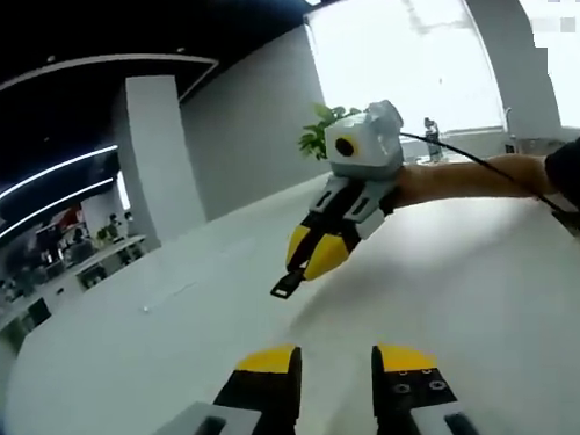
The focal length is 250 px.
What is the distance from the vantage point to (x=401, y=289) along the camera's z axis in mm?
215

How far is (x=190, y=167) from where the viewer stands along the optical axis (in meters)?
2.826

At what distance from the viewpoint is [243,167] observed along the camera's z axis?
325.2 cm

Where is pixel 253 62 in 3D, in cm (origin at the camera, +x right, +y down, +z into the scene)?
(-54.2, -198.9, 269.6)

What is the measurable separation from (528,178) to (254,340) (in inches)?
16.74

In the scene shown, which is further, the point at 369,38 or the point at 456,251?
the point at 369,38

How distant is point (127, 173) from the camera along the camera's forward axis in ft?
8.023

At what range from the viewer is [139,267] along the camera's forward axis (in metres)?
0.649

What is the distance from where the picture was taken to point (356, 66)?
2177mm

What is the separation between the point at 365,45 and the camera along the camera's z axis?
2.034 meters

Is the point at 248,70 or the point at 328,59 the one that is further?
the point at 248,70

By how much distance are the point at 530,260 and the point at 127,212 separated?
17.208 feet

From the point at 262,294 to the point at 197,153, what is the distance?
3.812 m

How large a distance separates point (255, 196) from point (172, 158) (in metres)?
1.227

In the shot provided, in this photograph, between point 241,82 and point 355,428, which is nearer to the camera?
point 355,428

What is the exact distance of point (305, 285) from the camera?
283 mm

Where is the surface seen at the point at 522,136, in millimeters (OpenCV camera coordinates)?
(2031, -808, 1378)
